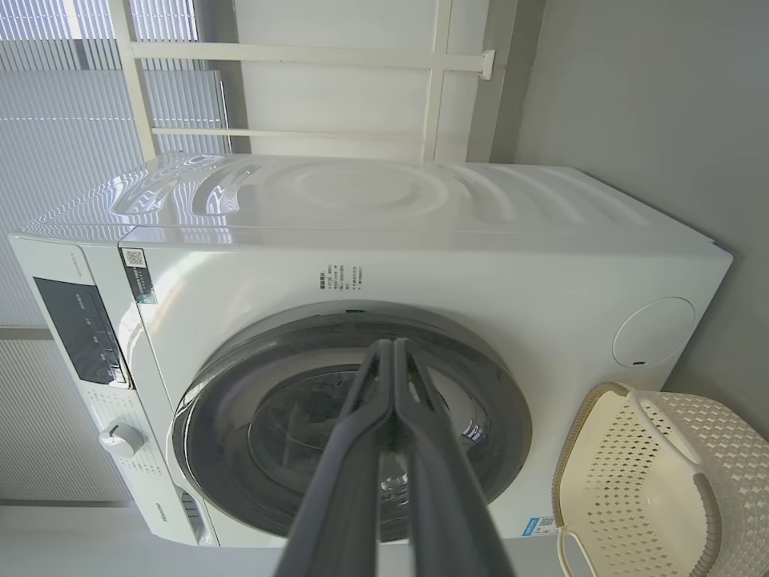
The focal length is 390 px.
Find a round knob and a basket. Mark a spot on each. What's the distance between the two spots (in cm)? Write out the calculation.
Round knob: pixel (122, 441), depth ≈ 49.7 cm
Basket: pixel (682, 499), depth ≈ 54.3 cm
Difference in the image plane ≈ 77.1 cm
Depth difference = 54.3 - 49.7 = 4.6 cm
Straight-line distance = √(difference in the image plane² + depth difference²) = √(77.1² + 4.6²) = 77.2 cm
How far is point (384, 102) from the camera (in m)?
1.11
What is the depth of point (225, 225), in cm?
41.1
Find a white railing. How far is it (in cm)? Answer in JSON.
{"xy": [436, 61], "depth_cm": 102.3}
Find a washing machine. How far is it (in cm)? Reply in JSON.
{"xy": [223, 273], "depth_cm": 39.2}
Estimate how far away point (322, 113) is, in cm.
111.1
